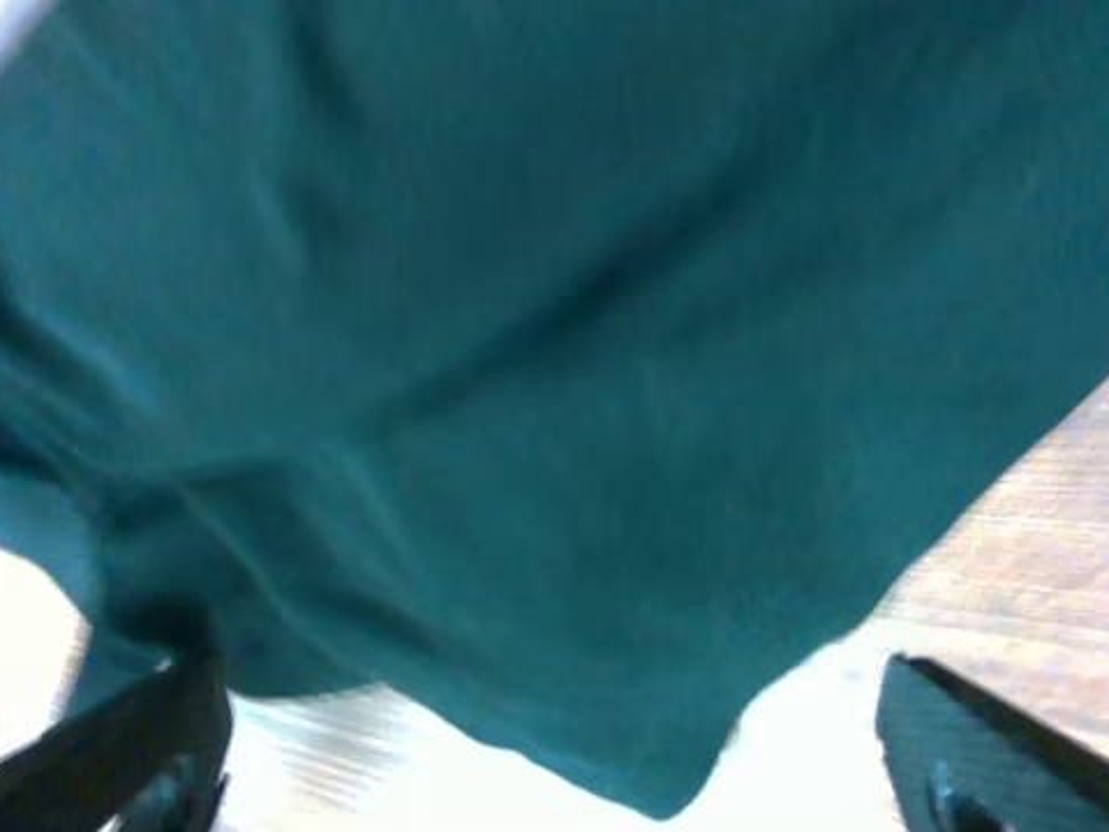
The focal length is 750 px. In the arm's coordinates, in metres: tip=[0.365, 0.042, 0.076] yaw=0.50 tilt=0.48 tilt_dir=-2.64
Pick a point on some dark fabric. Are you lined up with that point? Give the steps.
Dark fabric: at (477, 338)
Going straight down, the gripper lands at: (750, 436)
Error right in the image: about -0.071 m
Error up in the image: about 0.010 m
Image right, in the arm's axes = (cos(yaw), sin(yaw)) = (cos(0.50), sin(0.50)) = (0.878, 0.479)
Image up, in the arm's axes = (-sin(yaw), cos(yaw)) = (-0.479, 0.878)
Move = error right * image right + error up * image up = -0.071 * (0.878, 0.479) + 0.010 * (-0.479, 0.878) = (-0.067, -0.025) m
Goal = tip + move = (0.365, 0.042) + (-0.067, -0.025) = (0.298, 0.017) m
Length of the move = sqrt((-0.067)^2 + (-0.025)^2) = 0.072 m
Lined up (within 0.02 m)? 0.072 >= 0.02, so no
